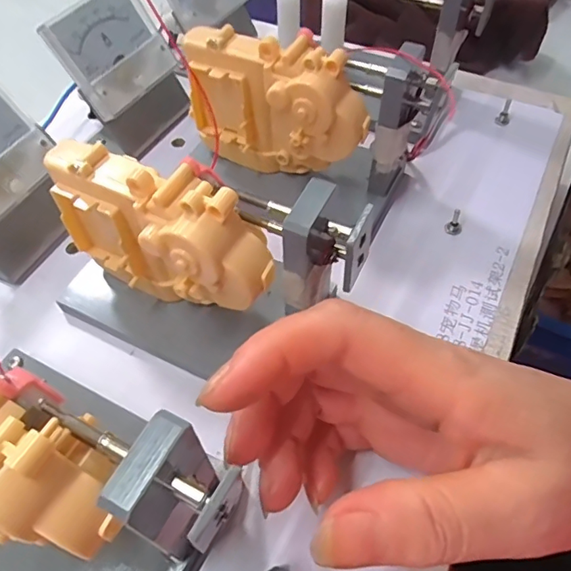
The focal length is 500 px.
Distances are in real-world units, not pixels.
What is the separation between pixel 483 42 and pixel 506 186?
23.4cm

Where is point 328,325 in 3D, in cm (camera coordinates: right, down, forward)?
(1.2, 1.2, 14.3)

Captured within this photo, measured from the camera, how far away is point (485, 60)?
1.552 feet

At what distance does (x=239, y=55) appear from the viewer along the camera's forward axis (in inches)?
9.62

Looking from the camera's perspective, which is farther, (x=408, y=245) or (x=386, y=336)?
(x=408, y=245)

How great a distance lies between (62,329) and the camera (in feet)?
0.81

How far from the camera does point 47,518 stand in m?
0.14

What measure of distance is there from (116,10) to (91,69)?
0.138 feet

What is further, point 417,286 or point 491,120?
point 491,120

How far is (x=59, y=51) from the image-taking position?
269mm

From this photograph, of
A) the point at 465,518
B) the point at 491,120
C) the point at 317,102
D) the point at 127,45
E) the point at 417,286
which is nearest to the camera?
the point at 465,518

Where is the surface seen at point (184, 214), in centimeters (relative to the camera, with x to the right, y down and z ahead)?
(-3.7, -2.6, 18.2)

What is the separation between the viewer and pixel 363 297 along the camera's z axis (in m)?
0.25

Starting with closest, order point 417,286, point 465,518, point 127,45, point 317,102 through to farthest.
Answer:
point 465,518, point 317,102, point 417,286, point 127,45

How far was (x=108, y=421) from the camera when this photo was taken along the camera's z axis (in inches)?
8.47

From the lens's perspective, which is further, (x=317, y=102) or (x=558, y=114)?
(x=558, y=114)

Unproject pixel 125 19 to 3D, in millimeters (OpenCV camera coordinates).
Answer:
(-95, -158, 298)

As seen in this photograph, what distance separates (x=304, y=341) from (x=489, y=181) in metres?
0.21

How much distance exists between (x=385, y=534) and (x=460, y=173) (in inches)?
9.15

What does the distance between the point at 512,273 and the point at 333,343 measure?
0.516 ft

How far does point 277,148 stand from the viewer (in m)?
0.28

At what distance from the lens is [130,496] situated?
122 mm

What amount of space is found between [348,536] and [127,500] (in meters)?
0.06
